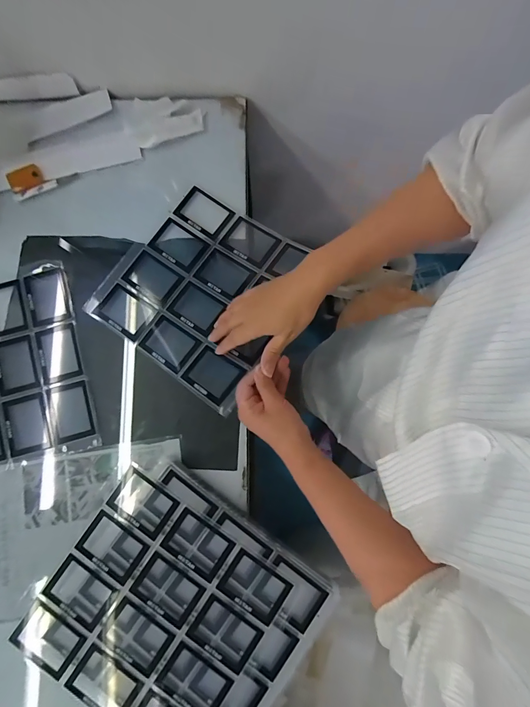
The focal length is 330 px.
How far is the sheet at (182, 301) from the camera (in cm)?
51.1
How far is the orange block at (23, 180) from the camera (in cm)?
55.5
